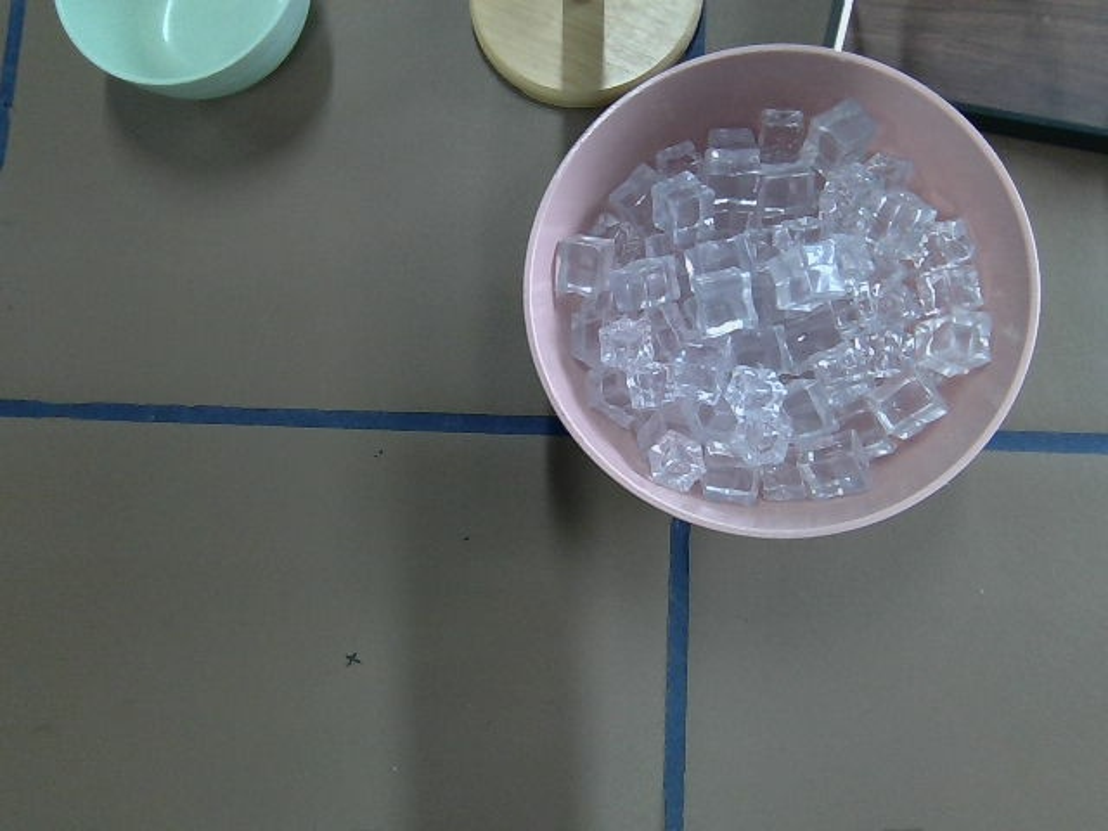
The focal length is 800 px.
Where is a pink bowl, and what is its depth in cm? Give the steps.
Position in the image: (717, 90)
Opposite edges: (525, 291), (1039, 291)
Size in the image = 1039 − 525 = 514 px
True size ≈ 20.5 cm
Depth = focal length × true size ÷ size in the image = 800 × 20.5 ÷ 514 = 31.9 cm
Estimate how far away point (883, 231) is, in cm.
34.9
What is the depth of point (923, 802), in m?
0.39
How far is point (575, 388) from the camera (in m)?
0.36
